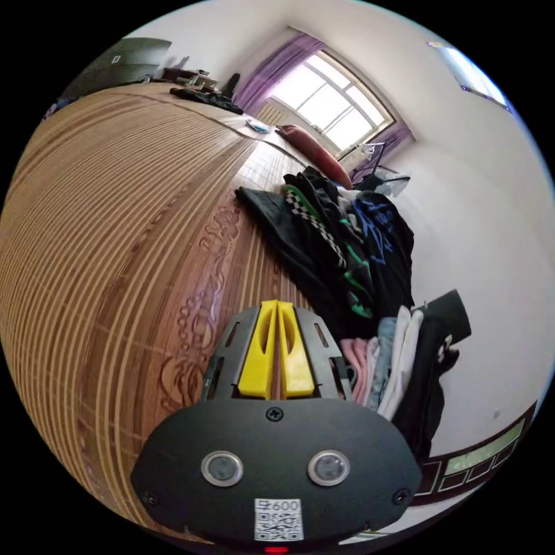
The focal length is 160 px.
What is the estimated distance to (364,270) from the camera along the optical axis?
0.424 m

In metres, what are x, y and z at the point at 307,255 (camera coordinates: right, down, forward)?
(0.083, -0.081, 0.442)

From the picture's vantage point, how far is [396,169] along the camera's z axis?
12.868ft

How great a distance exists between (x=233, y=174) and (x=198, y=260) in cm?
40.1

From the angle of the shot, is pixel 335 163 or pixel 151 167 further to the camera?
pixel 335 163

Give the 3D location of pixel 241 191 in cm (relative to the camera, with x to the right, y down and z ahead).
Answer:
(-10.5, -27.5, 43.2)

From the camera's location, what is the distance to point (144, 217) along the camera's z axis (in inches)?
9.89

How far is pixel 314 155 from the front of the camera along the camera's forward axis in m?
1.365

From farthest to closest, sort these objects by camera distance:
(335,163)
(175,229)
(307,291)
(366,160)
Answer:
(366,160) > (335,163) > (307,291) > (175,229)

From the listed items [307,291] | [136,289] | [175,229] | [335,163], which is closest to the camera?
[136,289]

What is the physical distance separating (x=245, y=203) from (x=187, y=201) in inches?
6.63

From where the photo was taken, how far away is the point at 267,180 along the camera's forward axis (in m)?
0.611

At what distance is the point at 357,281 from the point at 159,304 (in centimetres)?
45.5

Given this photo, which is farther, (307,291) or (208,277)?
(307,291)

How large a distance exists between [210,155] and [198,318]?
604 mm

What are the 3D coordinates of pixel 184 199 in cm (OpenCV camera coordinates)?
(-22.5, -20.7, 32.9)

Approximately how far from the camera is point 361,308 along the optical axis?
0.406 m

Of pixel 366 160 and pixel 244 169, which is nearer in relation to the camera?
pixel 244 169

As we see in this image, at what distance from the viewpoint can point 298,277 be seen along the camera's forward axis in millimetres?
413

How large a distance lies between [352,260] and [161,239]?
482 mm

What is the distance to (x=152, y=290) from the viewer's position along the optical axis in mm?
219

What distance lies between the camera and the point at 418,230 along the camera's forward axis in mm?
2982

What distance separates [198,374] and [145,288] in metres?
0.157
